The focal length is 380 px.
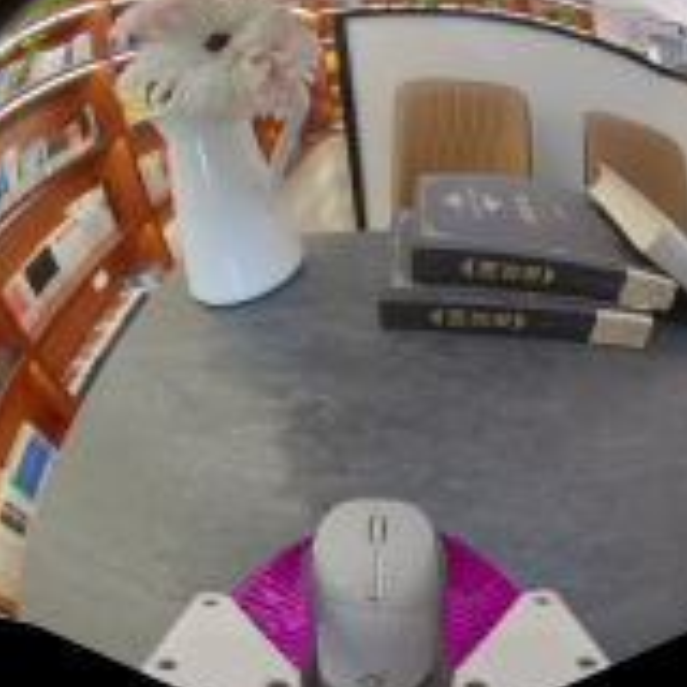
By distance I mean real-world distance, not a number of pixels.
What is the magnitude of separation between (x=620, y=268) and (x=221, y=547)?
1.136 ft

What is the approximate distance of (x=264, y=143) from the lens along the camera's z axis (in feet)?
8.93

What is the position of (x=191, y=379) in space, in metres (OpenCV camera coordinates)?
(-0.127, 0.027, 0.294)

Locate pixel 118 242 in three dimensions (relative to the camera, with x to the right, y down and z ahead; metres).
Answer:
(-0.912, -0.438, 1.279)

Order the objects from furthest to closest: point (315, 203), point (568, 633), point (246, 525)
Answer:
point (315, 203) → point (246, 525) → point (568, 633)

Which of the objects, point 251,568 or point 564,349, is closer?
point 251,568

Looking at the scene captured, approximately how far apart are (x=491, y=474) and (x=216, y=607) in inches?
6.78

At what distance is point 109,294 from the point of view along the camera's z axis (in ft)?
5.08

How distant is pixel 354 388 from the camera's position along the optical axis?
263mm

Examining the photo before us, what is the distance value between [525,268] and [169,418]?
0.29 metres

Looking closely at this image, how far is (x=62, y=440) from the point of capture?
112.7 cm

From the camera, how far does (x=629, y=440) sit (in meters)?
0.20

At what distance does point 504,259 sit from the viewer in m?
0.26

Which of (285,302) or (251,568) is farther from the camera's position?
(285,302)

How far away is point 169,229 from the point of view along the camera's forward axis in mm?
1665

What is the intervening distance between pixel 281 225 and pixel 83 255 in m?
1.36

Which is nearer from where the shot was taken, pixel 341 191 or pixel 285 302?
pixel 285 302

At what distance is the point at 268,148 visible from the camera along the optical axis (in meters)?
2.75

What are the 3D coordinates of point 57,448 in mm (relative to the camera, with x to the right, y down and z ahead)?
(-1133, 355, 1098)

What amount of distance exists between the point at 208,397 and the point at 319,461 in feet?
0.36

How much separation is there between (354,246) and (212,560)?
33.2 cm

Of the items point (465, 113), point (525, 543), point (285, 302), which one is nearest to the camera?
point (525, 543)

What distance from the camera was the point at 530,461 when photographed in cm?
20.1
